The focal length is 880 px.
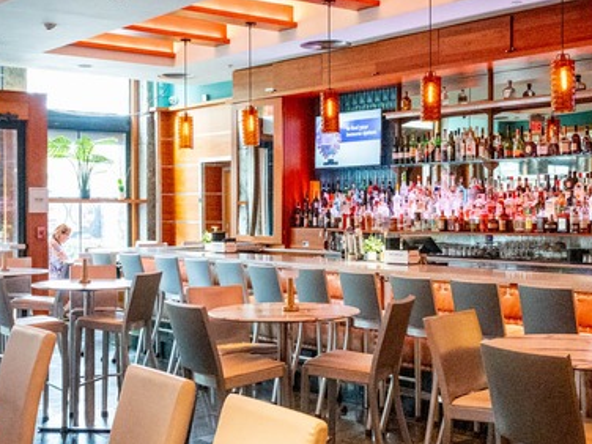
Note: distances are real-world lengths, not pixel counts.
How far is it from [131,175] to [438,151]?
5632 millimetres

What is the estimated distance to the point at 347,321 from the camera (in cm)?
624

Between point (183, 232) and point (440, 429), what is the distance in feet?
25.0

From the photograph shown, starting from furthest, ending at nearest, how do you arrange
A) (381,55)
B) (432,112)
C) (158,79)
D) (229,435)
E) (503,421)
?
(158,79) > (381,55) > (432,112) > (503,421) > (229,435)

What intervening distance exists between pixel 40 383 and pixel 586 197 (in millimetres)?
5462

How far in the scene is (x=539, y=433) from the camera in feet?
9.62

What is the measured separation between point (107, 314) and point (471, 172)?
3945 mm

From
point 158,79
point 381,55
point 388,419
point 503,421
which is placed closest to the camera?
point 503,421

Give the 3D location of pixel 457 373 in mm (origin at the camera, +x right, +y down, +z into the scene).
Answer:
(692, 652, 3734)

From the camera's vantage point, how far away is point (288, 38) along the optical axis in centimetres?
896

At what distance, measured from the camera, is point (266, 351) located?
5.26 metres

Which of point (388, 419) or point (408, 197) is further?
point (408, 197)

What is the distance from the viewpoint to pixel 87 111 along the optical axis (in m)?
12.5

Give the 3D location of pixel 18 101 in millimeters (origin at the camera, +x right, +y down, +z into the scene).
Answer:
(-3344, -1446, 10668)

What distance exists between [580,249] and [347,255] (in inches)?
79.9

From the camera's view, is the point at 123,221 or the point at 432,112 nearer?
the point at 432,112

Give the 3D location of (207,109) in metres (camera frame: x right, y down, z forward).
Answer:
(-1.22, -1.54, 12.10)

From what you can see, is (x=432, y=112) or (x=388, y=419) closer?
(x=388, y=419)

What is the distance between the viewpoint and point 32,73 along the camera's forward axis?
11901mm

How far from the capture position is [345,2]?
772 cm

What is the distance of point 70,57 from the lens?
31.7 feet

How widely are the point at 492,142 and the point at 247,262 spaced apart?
2657 mm

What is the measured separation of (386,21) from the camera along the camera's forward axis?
317 inches
